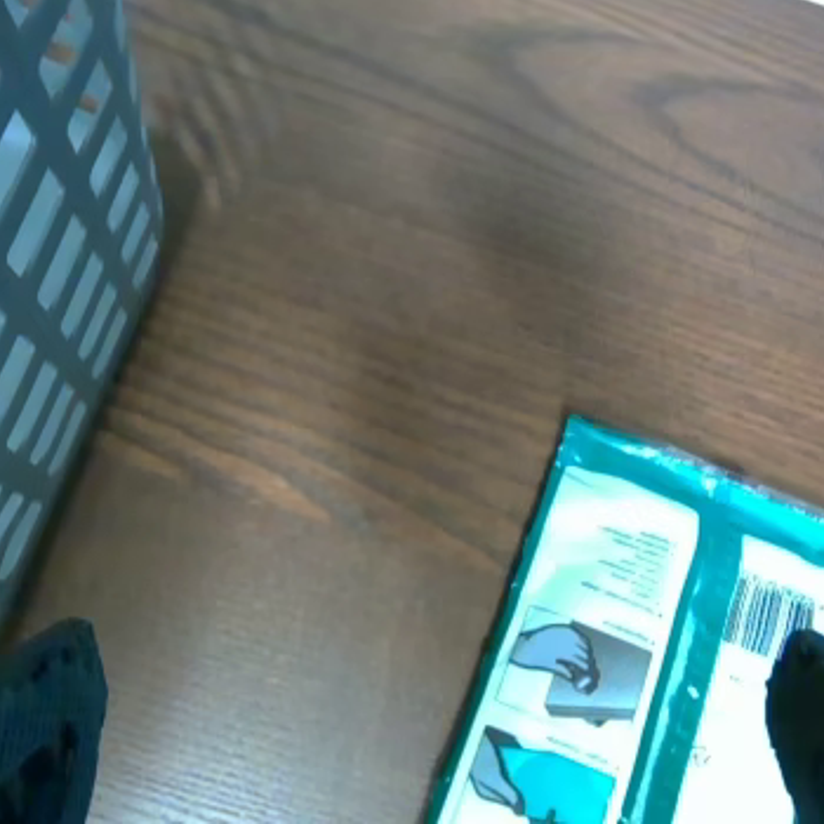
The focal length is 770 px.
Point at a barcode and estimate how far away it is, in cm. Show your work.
Position in the image: (768, 608)
Edges: (760, 652), (780, 585)
Apparent size = √((780 − 760)² + (652 − 585)²) = 70 px
Real size ≈ 2.8 cm
Depth = focal length × real size / apparent size = 770 × 2.8 / 70 = 30.8 cm
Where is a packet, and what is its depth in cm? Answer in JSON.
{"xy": [681, 566], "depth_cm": 30.7}
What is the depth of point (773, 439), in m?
0.346
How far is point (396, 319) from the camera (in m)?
0.340
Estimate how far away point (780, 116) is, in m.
0.400
